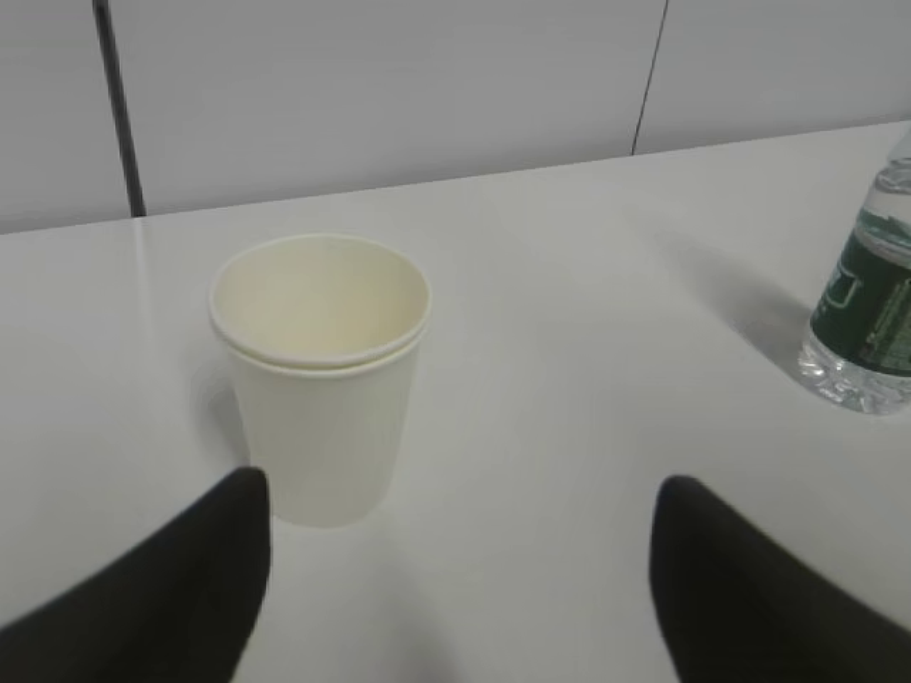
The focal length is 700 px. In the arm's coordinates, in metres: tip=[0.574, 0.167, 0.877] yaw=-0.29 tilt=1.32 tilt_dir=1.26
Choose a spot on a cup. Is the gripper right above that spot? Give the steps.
Cup: at (325, 376)
Going straight down, the gripper lands: below the picture
Gap right in the picture ~ -0.037 m
Gap up in the picture ~ 0.069 m
Picture right, in the arm's axes = (cos(yaw), sin(yaw)) = (cos(-0.29), sin(-0.29)) = (0.958, -0.286)
Picture up, in the arm's axes = (-sin(yaw), cos(yaw)) = (0.286, 0.958)
Move = gap right * picture right + gap up * picture up = -0.037 * (0.958, -0.286) + 0.069 * (0.286, 0.958) = (-0.016, 0.077) m
Target = tip + move = (0.574, 0.167) + (-0.016, 0.077) = (0.558, 0.244) m
Distance to move = sqrt((-0.016)**2 + 0.077**2) = 0.079 m
Lined up (within 0.02 m)? 0.079 >= 0.02, so no
